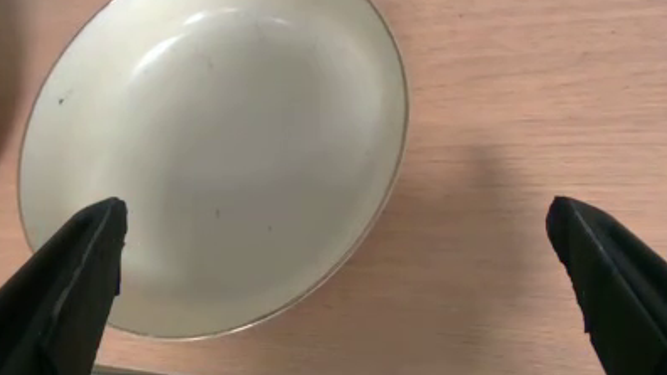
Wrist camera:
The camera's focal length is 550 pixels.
Input: Please tell me the depth of pixel (462, 254) as seen from the camera.
Output: approximately 195 millimetres
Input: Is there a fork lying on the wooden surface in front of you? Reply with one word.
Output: No
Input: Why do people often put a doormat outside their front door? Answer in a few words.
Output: To wipe dirt off shoes
Input: How far back from the lens is pixel (150, 311)?
Output: approximately 200 millimetres
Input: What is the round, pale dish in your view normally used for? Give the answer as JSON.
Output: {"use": "holding or serving food"}
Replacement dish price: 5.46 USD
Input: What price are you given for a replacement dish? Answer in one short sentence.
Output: The replacement dish costs 5.46 USD.
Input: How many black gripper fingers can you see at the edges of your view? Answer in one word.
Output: Two
